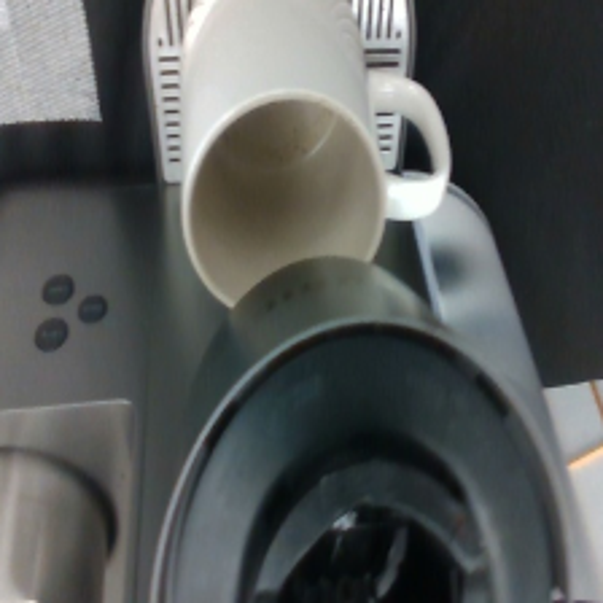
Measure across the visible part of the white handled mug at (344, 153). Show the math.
Real span ~ 13.1 cm
Opposite edges: (184, 153), (448, 153)
Apparent span = 448 - 184 = 264 px
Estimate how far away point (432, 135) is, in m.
0.345
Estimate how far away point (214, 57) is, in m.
0.310
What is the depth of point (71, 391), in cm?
32.2
